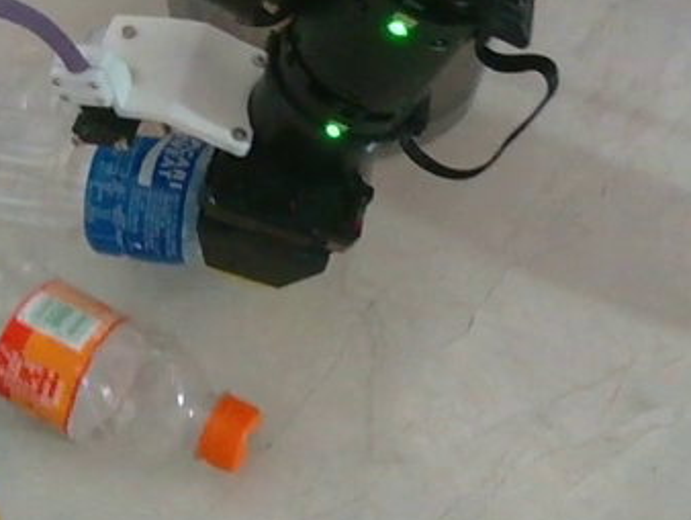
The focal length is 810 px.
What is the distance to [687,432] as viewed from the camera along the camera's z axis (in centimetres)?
40.1

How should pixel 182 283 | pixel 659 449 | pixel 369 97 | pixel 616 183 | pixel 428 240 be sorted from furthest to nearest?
pixel 616 183 → pixel 428 240 → pixel 182 283 → pixel 659 449 → pixel 369 97

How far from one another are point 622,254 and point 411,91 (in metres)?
0.248

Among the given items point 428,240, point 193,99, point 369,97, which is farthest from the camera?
point 428,240

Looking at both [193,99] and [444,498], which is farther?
[444,498]

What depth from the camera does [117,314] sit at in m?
0.361

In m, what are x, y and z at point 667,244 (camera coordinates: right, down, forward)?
(0.195, -0.009, 0.475)

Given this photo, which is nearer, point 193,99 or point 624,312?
point 193,99

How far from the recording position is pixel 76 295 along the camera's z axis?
0.363 metres

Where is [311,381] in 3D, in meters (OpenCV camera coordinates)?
(-0.016, 0.060, 0.406)

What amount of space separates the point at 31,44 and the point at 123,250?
0.246m

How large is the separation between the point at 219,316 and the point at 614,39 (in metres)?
0.376

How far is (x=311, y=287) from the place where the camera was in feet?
1.444

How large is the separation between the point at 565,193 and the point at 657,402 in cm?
14.4

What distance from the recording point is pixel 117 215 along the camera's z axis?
0.366 metres

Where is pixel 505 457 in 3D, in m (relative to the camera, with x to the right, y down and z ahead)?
(0.077, 0.094, 0.388)

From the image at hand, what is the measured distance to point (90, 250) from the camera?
445 mm

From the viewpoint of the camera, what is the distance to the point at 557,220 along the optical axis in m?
0.481

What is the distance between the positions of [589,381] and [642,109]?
0.230m

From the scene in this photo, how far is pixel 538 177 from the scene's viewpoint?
0.502m

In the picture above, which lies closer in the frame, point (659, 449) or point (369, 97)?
point (369, 97)

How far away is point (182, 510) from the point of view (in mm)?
365

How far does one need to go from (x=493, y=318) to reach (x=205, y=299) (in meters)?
0.155
